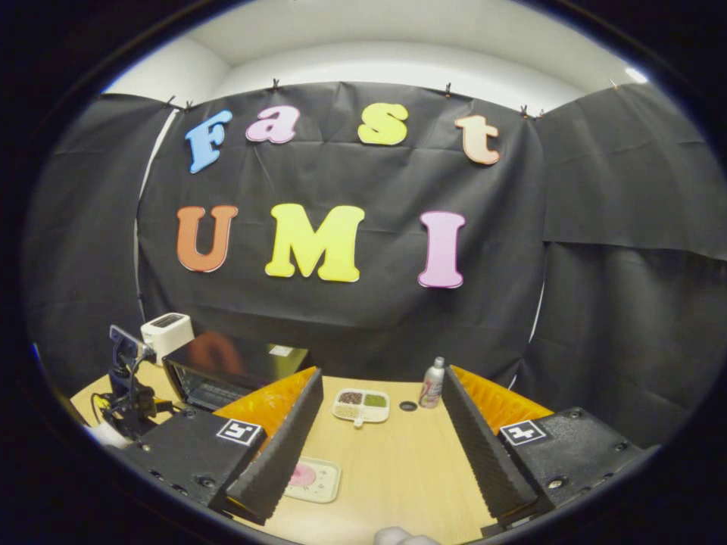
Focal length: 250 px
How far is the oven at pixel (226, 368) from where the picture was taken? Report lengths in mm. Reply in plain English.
In camera coordinates, the oven at pixel (226, 368) has a depth of 450mm.
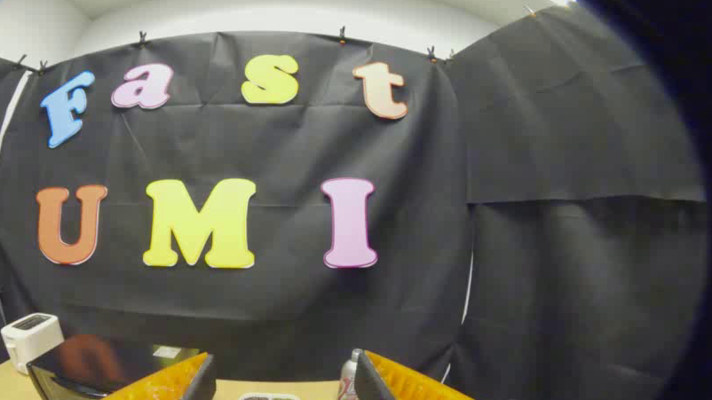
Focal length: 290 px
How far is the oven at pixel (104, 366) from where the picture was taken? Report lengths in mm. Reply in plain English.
In camera coordinates, the oven at pixel (104, 366) has a depth of 274mm.
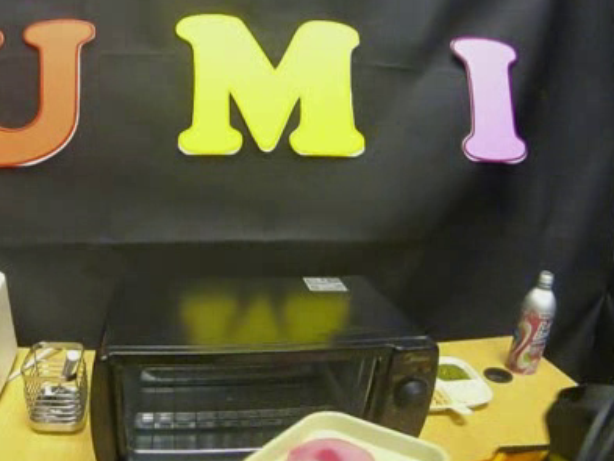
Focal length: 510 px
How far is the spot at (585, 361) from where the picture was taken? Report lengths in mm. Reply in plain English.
In camera coordinates, the spot at (585, 361) has a depth of 1060mm.
